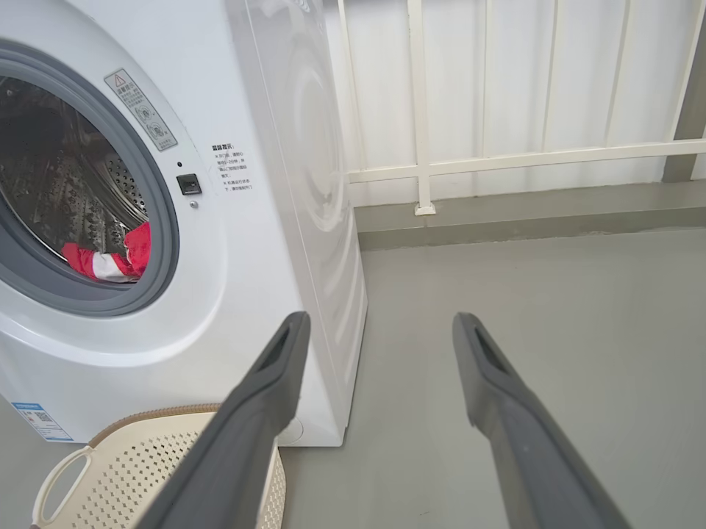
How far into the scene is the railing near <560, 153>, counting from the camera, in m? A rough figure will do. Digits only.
1.23
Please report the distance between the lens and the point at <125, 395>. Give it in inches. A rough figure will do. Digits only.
23
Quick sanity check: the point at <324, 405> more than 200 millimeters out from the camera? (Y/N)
Y
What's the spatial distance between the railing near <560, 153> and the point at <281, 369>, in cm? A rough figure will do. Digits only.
141
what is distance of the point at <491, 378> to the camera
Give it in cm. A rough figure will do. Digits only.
8
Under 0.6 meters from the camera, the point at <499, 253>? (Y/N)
N
